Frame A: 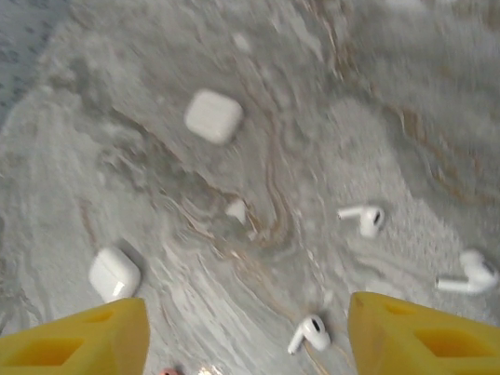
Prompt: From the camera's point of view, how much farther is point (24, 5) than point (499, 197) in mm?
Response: approximately 413 mm

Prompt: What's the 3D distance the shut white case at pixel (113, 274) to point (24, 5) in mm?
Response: approximately 575 mm

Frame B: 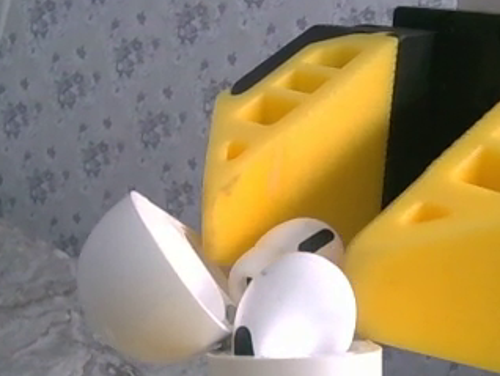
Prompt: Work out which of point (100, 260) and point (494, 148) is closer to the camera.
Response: point (100, 260)

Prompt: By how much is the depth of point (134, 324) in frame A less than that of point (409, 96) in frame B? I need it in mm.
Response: 65 mm

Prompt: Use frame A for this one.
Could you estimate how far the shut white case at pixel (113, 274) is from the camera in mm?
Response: approximately 343 mm

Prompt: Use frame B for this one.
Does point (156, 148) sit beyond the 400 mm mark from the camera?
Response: yes

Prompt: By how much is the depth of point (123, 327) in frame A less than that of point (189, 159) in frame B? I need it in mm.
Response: 662 mm

